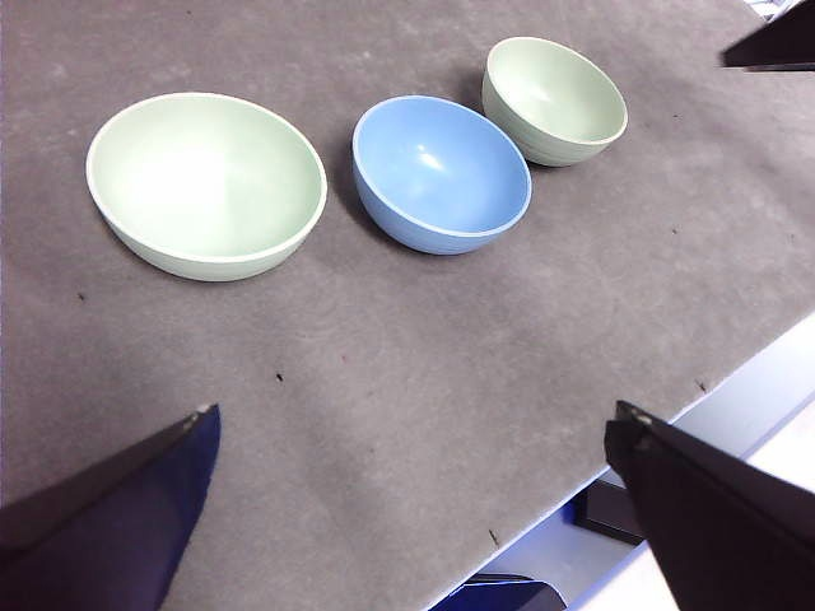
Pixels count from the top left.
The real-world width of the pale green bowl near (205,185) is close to 5.3 in.
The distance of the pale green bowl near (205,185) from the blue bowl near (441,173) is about 7.2 in.
